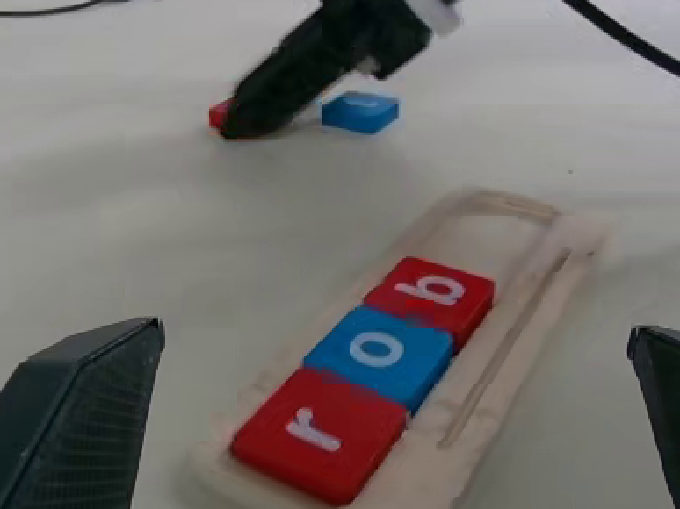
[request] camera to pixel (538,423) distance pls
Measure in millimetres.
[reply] 185 millimetres
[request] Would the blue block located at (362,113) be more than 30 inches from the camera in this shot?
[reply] nope
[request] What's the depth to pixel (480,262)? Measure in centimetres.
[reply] 25.4 centimetres
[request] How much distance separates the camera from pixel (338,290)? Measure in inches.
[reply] 9.5 inches
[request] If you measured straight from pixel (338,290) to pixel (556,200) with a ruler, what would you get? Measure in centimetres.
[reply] 11.9 centimetres
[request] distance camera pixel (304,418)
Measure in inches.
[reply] 7.0 inches
